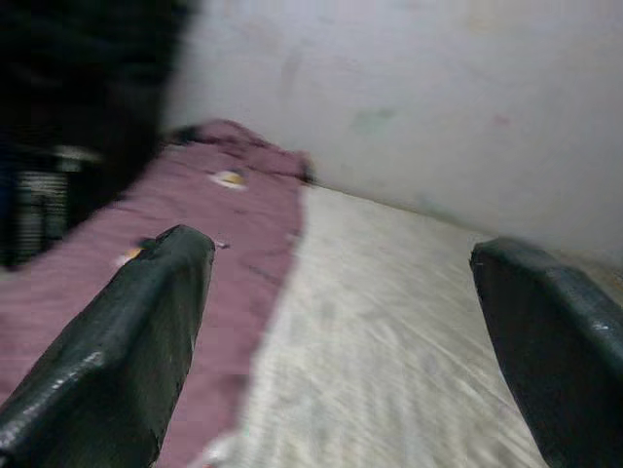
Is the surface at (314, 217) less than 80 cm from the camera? No.
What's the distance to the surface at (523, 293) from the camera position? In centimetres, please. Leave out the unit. 8.0
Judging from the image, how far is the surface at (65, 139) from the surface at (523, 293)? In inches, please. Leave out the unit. 46.1
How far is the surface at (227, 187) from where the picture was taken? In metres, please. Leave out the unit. 1.041
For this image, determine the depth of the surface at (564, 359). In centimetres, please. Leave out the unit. 6.7
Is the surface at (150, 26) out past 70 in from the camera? No.
